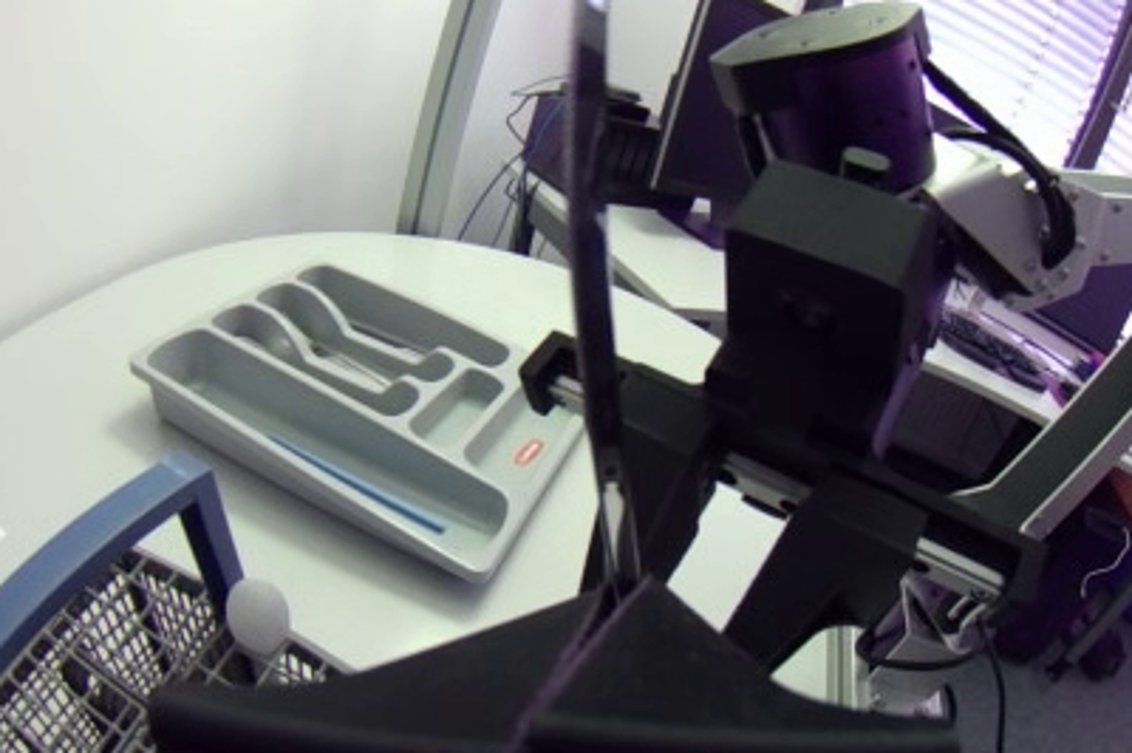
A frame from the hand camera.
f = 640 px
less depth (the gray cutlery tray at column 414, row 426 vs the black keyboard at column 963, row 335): the gray cutlery tray
